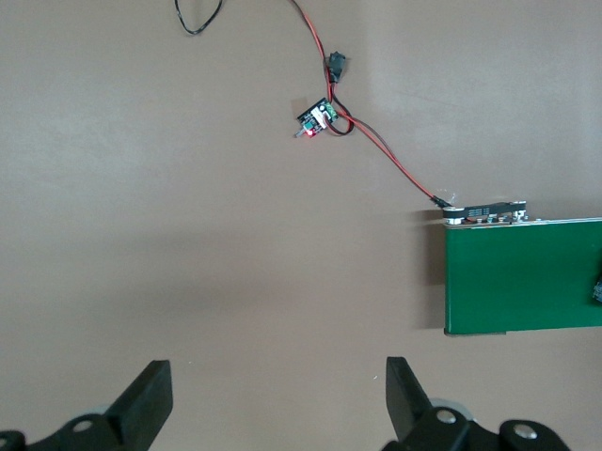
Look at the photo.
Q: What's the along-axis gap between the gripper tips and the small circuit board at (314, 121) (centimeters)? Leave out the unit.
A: 36.9
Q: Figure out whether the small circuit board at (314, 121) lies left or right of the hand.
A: right
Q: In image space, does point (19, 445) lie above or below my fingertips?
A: below
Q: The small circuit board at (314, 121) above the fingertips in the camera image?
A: yes
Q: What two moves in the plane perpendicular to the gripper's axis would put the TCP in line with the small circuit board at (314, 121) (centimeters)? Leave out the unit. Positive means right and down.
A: 2.5, -18.4
